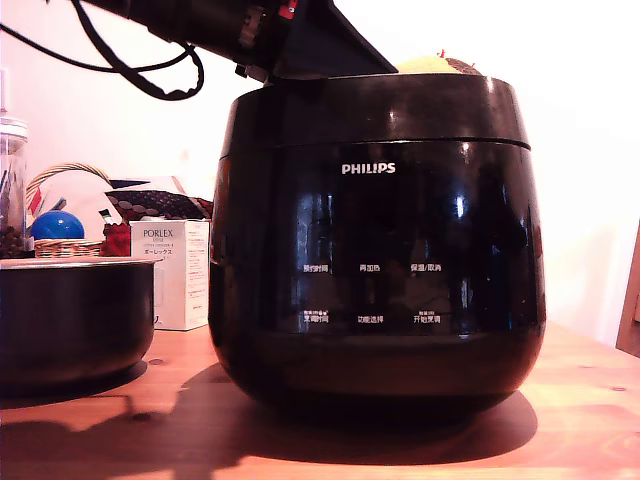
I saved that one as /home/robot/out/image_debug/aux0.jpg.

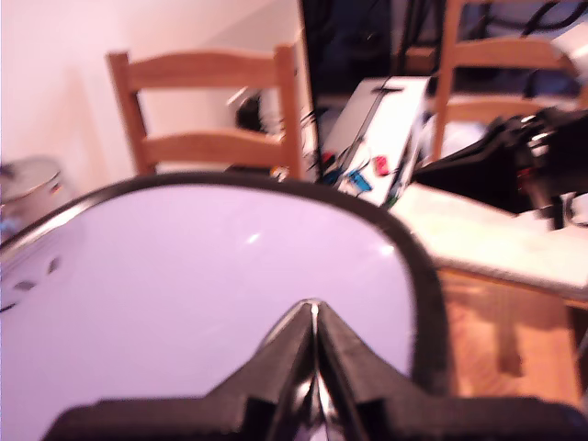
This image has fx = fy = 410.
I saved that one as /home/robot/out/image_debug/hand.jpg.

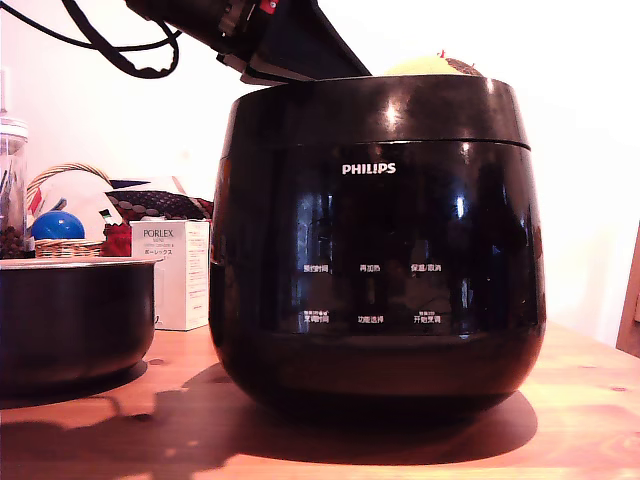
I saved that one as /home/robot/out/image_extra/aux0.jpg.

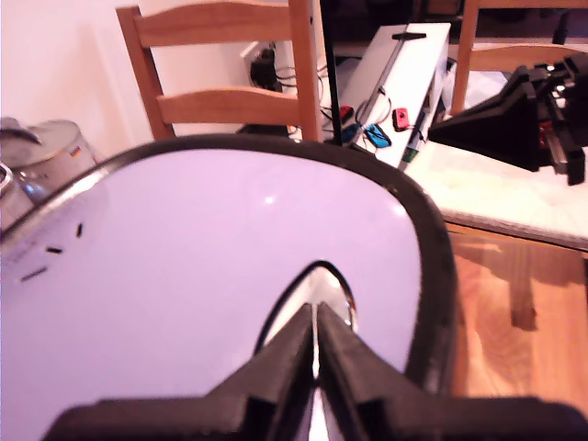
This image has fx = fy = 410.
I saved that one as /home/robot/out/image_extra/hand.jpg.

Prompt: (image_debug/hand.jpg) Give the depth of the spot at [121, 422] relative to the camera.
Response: 5.5 cm

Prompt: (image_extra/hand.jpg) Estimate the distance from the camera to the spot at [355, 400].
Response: 7.7 cm

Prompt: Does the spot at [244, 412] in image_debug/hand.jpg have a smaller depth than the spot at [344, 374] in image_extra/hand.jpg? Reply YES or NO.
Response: YES

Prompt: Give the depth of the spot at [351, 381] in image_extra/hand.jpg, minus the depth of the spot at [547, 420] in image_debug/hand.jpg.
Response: 3.2 cm

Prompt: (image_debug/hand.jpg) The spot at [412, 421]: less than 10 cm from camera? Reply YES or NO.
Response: YES

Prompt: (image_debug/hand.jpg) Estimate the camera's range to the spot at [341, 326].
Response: 11.1 cm

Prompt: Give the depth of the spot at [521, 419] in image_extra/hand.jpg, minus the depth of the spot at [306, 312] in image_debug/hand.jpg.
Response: -6.8 cm

